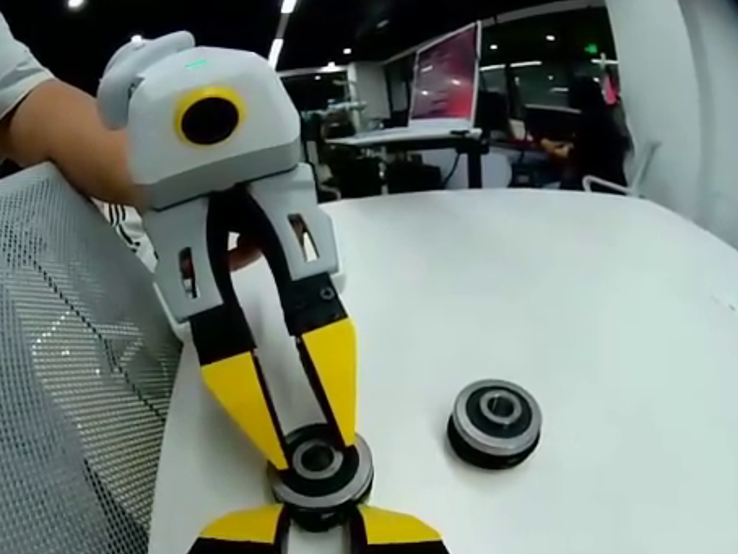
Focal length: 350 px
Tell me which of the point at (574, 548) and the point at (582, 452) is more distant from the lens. The point at (582, 452), it's more distant.
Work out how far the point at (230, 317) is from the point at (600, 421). Best guess: 190 mm.
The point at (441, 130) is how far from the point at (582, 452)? Just about 575 mm.
